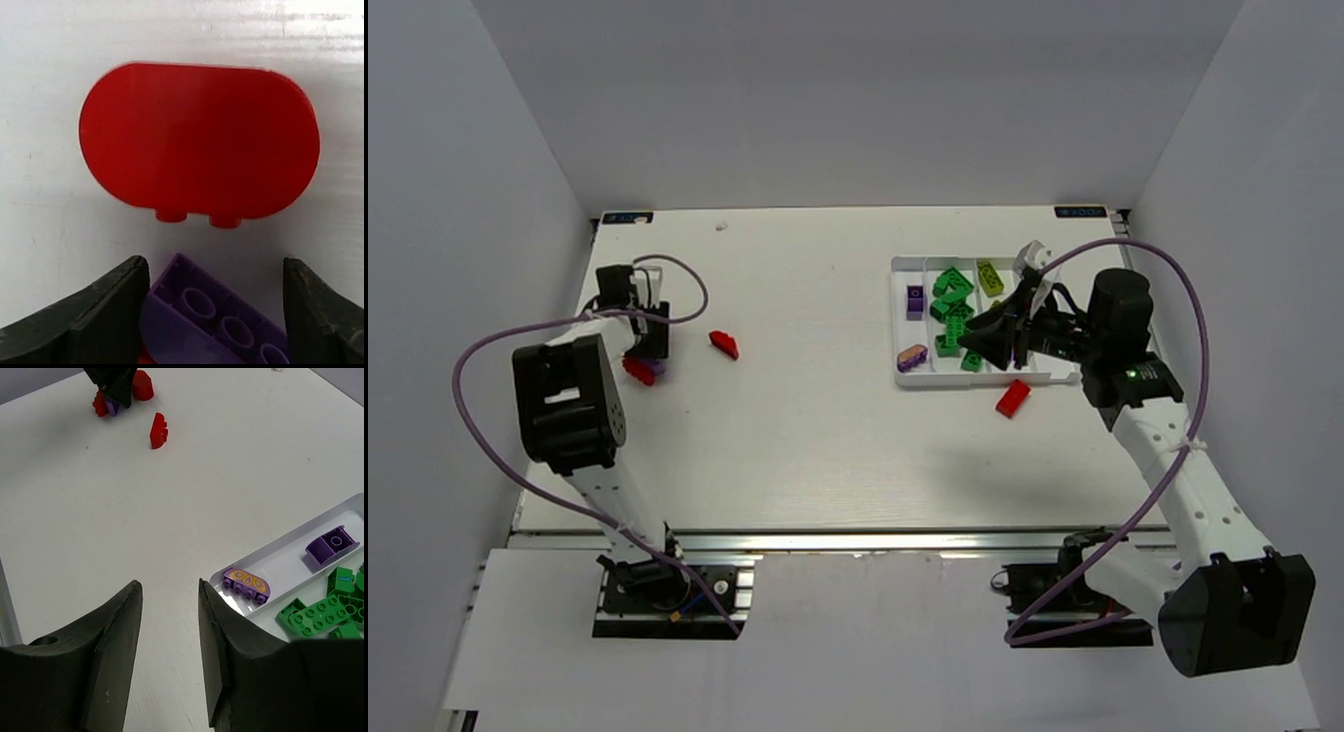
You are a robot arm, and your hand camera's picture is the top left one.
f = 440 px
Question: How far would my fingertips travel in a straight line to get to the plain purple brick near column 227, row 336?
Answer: 0.029 m

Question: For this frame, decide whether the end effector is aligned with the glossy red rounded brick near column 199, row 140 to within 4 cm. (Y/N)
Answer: N

